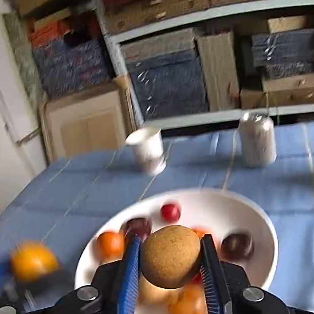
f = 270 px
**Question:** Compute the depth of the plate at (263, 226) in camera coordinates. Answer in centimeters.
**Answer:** It's roughly 32.2cm from the lens.

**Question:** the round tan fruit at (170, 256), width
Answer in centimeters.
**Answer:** 2.3cm, roughly.

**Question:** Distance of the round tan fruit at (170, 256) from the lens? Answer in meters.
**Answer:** It's 0.102m away.

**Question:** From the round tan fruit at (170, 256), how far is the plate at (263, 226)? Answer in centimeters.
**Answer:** The distance is about 25.0cm.

